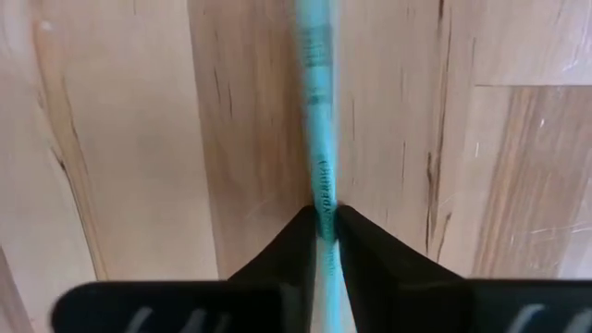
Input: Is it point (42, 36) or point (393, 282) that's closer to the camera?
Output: Point (393, 282).
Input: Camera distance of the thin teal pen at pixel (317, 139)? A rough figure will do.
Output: 10 centimetres.
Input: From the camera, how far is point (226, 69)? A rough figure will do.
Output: 10 centimetres.
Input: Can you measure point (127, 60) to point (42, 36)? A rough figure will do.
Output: 3 centimetres.
